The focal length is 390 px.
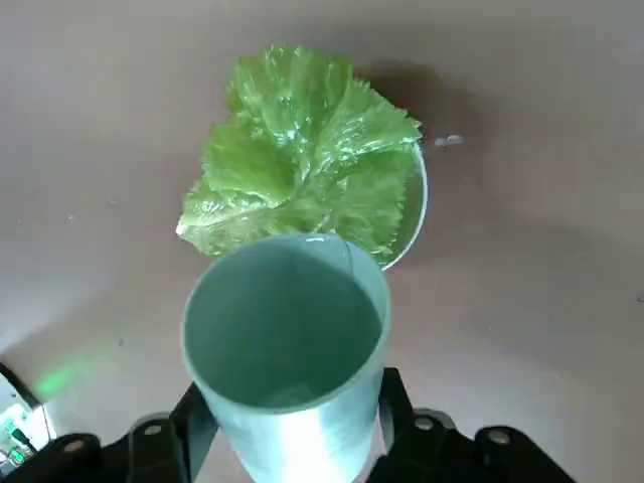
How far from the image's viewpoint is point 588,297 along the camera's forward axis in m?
0.23

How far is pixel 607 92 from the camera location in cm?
18.4

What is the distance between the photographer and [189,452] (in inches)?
4.46

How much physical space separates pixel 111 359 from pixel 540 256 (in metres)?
0.53

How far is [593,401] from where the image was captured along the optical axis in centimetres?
25.0

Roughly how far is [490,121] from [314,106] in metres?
0.10

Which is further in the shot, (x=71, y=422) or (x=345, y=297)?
(x=71, y=422)

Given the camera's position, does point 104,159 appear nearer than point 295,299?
No

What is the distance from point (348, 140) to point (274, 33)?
0.11 m

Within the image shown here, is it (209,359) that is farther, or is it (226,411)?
(209,359)

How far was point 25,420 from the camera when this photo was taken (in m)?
0.72

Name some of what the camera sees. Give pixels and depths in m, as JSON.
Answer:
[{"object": "small grey bowl", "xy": [417, 202], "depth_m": 0.199}, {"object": "green cup", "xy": [286, 348], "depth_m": 0.174}, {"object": "lettuce", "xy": [302, 151], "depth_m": 0.210}]

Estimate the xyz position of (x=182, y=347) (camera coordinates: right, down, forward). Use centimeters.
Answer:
(-4.2, 3.2, 11.7)

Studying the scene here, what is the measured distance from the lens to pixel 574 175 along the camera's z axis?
0.20 metres

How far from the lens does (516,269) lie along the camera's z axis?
0.779ft

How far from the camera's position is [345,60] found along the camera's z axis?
0.18 m

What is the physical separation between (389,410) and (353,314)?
4.5cm

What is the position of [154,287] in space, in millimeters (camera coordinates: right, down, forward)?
(-179, 47, 411)
